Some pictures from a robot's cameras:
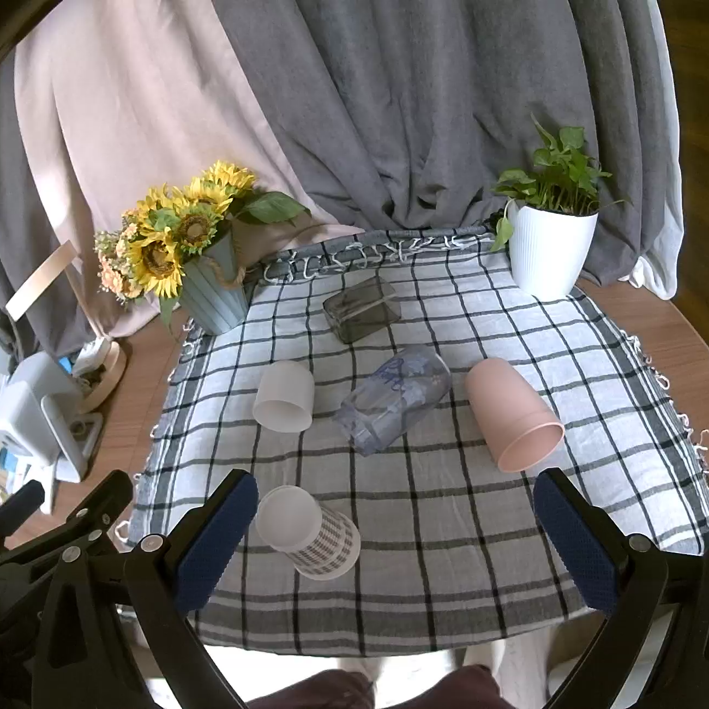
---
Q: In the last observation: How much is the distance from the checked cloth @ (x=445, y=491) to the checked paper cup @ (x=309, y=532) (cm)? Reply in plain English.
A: The checked cloth @ (x=445, y=491) and the checked paper cup @ (x=309, y=532) are 14.9 cm apart.
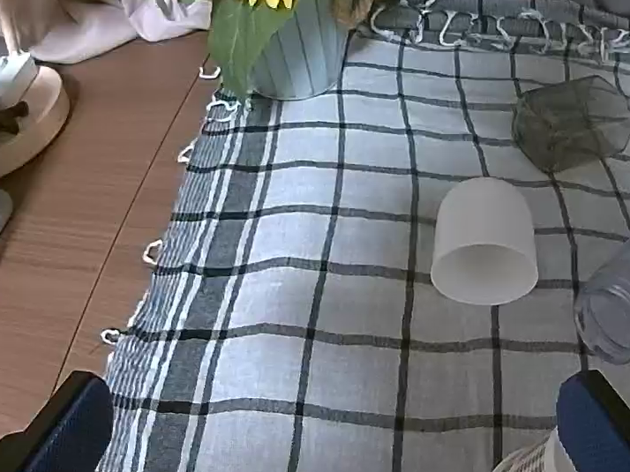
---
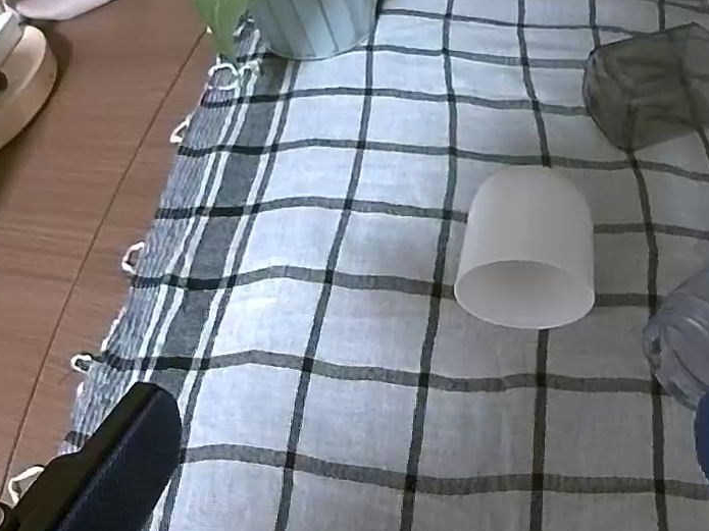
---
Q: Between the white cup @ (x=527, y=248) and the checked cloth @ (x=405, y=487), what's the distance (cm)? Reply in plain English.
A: As the crow flies, the white cup @ (x=527, y=248) to the checked cloth @ (x=405, y=487) is 12.7 cm.
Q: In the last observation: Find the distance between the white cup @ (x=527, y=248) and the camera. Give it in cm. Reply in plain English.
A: The scene depth at the white cup @ (x=527, y=248) is 28.3 cm.
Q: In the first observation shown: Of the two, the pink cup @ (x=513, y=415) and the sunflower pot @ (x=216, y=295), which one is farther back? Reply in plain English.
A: From the camera's viewpoint, the farther of the pink cup @ (x=513, y=415) and the sunflower pot @ (x=216, y=295) is the sunflower pot.
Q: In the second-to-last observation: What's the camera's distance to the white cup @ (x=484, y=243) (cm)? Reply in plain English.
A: The white cup @ (x=484, y=243) is at a depth of 31.1 cm.
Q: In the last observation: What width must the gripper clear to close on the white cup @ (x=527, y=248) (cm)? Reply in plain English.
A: The estimated width of the white cup @ (x=527, y=248) is 6.4 cm.
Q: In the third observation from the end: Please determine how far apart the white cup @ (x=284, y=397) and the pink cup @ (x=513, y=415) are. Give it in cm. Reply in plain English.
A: As the crow flies, the white cup @ (x=284, y=397) to the pink cup @ (x=513, y=415) is 22.9 cm.
